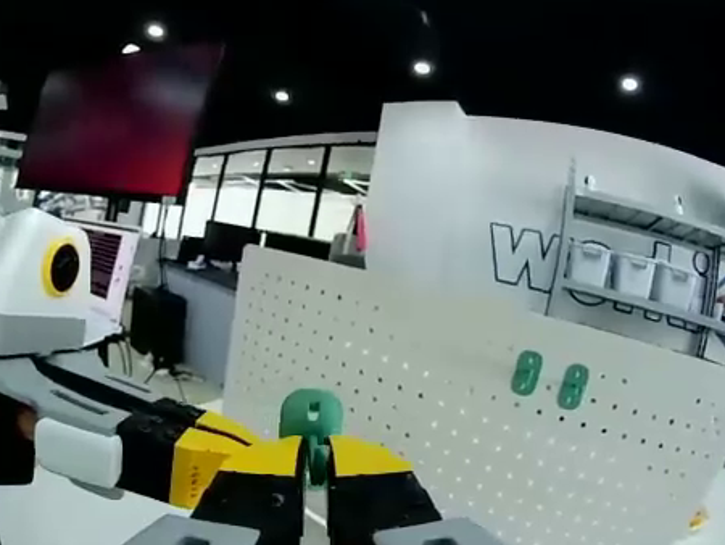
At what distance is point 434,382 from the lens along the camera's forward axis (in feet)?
1.124

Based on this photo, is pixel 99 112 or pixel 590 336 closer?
pixel 590 336

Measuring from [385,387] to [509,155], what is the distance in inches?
106.58

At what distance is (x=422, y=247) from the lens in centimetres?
276.0

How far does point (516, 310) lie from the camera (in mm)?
304

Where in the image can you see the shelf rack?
(642, 260)

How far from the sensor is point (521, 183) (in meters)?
2.490

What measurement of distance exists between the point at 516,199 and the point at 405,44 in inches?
62.02

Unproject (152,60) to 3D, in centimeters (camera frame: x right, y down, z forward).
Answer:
(-42.9, -46.4, 52.1)

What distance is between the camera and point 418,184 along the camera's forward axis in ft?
9.101

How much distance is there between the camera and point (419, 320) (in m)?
0.356

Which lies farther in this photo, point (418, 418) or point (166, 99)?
point (166, 99)

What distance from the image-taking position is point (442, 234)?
2.707 metres

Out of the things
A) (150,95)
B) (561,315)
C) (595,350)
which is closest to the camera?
(595,350)

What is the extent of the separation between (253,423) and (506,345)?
38.8 centimetres

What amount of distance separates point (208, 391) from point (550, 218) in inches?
113.27

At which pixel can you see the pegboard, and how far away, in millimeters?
(472, 429), 316 millimeters

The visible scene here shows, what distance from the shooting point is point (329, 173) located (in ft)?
13.253

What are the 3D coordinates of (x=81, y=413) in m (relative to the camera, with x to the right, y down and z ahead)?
(-0.091, 0.047, 0.077)
